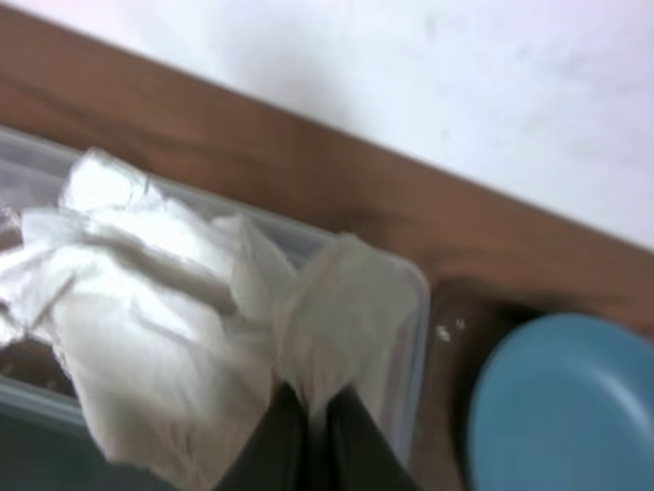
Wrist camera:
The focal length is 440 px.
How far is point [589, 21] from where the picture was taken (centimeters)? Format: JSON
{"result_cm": 28.5}
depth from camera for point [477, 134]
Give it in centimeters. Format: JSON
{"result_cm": 38.8}
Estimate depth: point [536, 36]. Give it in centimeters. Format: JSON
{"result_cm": 30.1}
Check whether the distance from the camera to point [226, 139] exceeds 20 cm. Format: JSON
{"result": true}
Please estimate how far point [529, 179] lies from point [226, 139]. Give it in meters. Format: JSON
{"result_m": 0.280}
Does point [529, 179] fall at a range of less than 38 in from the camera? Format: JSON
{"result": true}
